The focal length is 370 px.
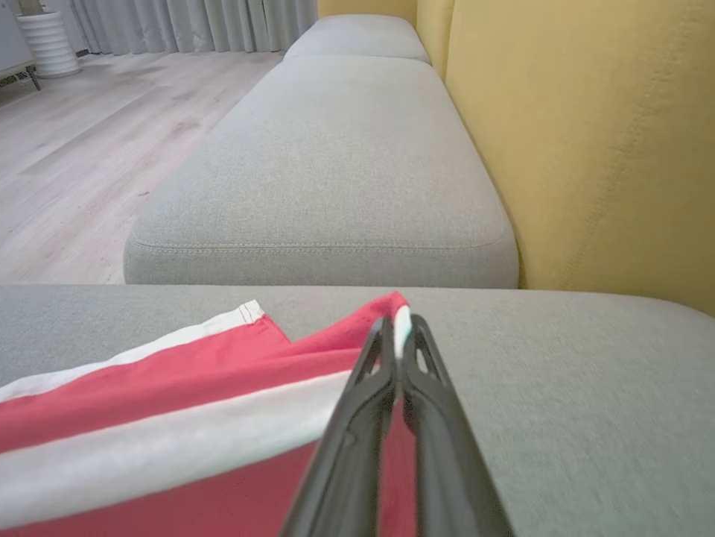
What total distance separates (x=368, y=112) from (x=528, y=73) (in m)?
0.340

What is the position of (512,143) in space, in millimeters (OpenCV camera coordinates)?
(255, -206, 600)

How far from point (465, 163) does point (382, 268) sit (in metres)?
0.283

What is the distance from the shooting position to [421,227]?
0.497 meters

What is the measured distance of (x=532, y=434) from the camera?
228 mm

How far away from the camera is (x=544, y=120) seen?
0.490m

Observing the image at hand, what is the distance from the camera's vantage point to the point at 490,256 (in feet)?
1.626

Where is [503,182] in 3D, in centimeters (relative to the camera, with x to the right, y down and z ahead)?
(25.1, -14.8, 62.4)

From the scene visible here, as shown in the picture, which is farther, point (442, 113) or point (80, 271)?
point (80, 271)

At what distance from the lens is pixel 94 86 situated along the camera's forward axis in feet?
8.201

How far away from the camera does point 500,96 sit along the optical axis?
26.65 inches

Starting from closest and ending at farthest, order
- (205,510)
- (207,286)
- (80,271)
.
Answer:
1. (205,510)
2. (207,286)
3. (80,271)

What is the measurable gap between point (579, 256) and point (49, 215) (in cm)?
150.6

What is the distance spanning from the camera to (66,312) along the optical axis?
1.140ft

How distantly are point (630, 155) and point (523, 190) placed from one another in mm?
190

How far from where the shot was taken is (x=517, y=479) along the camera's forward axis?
0.676 ft

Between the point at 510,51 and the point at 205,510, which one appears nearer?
the point at 205,510

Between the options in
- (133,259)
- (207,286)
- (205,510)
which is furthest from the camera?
(133,259)

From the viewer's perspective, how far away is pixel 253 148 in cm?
65.8

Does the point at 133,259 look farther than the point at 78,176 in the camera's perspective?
No

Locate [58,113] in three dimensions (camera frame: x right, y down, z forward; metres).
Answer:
(-1.549, -0.800, 2.073)

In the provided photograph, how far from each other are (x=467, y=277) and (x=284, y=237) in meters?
0.249

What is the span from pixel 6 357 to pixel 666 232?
64.0 cm
